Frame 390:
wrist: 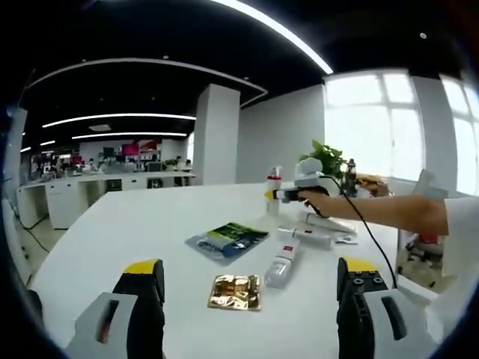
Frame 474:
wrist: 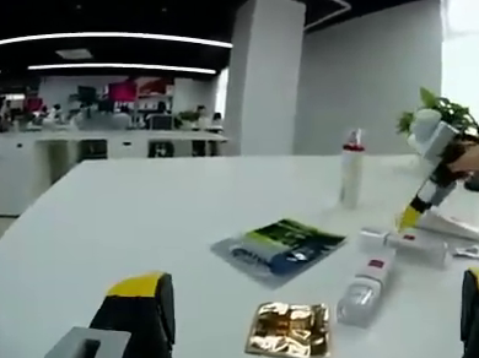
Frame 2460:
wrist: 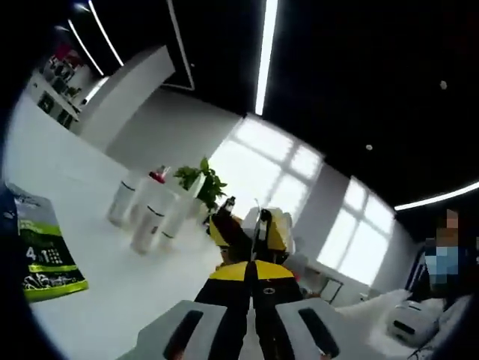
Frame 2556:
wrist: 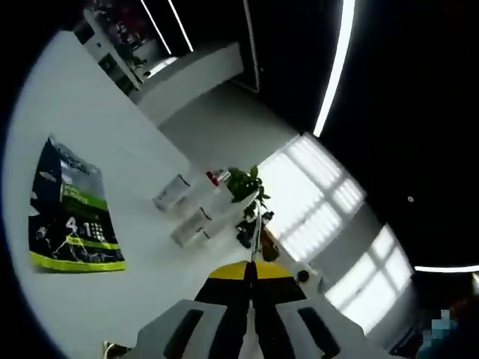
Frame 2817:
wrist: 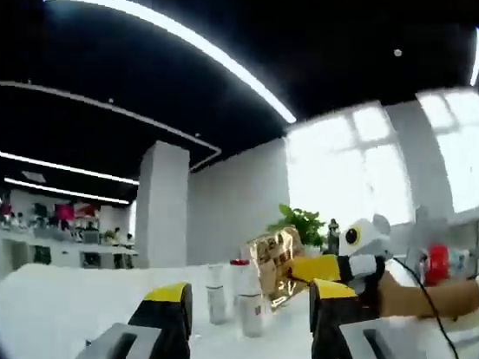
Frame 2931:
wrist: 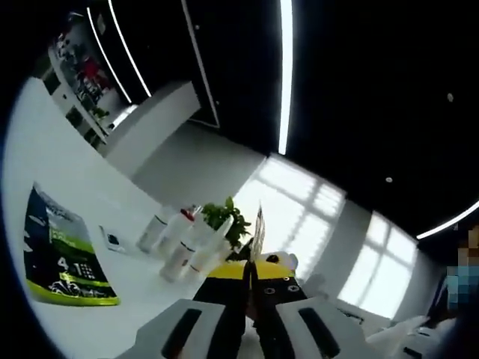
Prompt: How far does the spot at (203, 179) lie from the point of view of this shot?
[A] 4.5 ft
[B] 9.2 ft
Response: [B]

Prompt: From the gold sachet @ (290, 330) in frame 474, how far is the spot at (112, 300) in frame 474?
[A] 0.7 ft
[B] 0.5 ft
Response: [B]

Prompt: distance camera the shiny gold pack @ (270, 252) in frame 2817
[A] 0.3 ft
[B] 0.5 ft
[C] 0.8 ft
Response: [B]

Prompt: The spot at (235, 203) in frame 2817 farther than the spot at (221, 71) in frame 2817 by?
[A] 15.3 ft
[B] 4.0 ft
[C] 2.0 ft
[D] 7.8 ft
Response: [B]

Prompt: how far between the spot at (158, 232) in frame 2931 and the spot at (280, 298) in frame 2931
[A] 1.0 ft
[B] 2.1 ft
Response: [A]

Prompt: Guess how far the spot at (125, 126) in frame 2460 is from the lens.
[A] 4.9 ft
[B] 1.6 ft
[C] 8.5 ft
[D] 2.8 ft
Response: [C]

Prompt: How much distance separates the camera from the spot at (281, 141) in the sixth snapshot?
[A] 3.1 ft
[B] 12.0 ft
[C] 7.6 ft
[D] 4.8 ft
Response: [C]

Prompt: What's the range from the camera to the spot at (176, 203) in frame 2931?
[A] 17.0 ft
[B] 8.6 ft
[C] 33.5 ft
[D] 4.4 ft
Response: [B]

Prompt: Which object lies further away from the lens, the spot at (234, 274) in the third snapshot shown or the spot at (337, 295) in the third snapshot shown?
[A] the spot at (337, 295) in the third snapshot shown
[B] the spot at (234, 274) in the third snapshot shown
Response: [A]

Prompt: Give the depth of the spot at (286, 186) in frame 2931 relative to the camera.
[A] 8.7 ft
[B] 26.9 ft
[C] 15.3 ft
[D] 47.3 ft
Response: [A]

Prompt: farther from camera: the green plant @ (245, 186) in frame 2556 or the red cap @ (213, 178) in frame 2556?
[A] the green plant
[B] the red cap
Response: [A]

